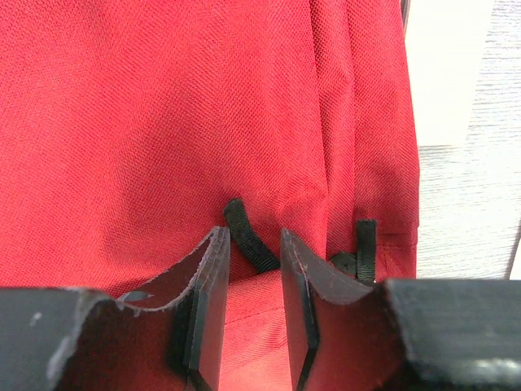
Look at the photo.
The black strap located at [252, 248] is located 0.007 meters from the end effector's fingertips.
